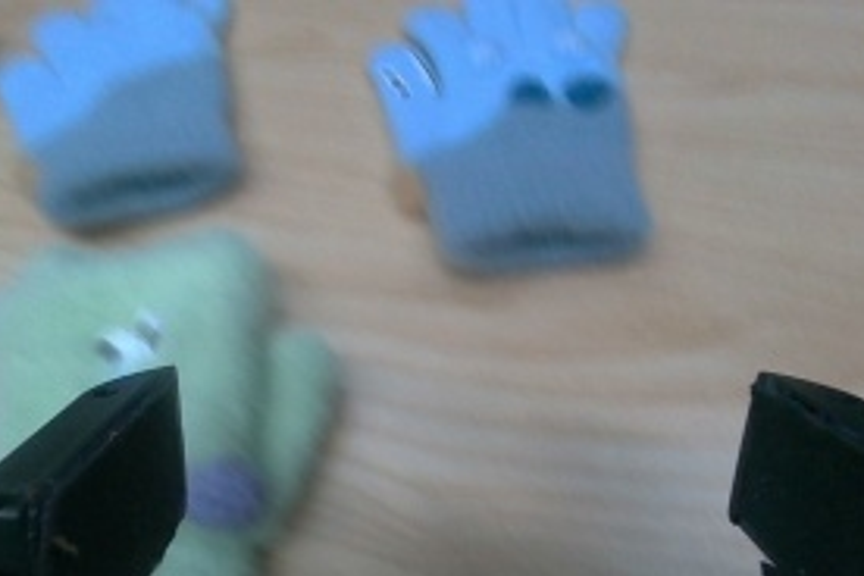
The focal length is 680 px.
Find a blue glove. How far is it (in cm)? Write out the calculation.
Position in the image: (499, 86)
Edge pixels: (394, 146), (627, 120)
Span in the image = √((627 - 394)² + (146 - 120)²) = 234 px
True span ≈ 6.9 cm
Distance = focal length × true span / span in the image = 680 × 6.9 / 234 = 20.1 cm
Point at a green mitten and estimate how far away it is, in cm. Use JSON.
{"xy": [101, 314], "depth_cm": 15.8}
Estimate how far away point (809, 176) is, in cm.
19.7
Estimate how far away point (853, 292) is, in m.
0.175
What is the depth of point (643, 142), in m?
0.210
